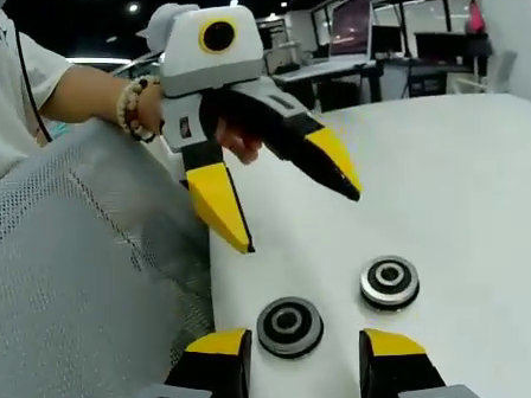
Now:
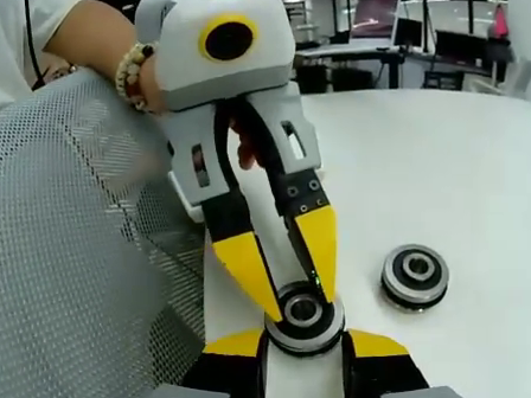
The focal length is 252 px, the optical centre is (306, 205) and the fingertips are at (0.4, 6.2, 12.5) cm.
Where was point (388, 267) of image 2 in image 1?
[363, 277]
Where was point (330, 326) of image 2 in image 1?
[309, 331]
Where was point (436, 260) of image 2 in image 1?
[406, 267]
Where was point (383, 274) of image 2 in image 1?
[359, 283]
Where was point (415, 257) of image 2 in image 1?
[386, 267]
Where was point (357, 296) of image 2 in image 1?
[337, 304]
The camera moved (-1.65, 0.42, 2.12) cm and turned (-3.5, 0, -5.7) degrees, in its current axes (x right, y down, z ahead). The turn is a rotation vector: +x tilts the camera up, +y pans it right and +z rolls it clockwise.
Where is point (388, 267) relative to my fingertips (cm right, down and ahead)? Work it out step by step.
Same point in image 1: (363, 277)
Lens distortion: too large to triangulate
Estimated depth ≈ 13.9 cm
Right of the camera ≈ 4.8 cm
Down from the camera ≈ 3.6 cm
From the fingertips = (right, down, depth) - fingertips = (4.8, 3.6, 13.9) - (0.4, 6.2, 12.5) = (4.4, -2.6, 1.4) cm
Is that point where the fingertips would close? no
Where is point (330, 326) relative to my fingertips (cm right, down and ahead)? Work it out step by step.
Same point in image 1: (309, 331)
Lens distortion: too large to triangulate
Estimated depth ≈ 11.5 cm
Right of the camera ≈ 1.2 cm
Down from the camera ≈ 6.0 cm
From the fingertips = (right, down, depth) - fingertips = (1.2, 6.0, 11.5) - (0.4, 6.2, 12.5) = (0.8, -0.2, -1.0) cm
Is that point where the fingertips would close? yes
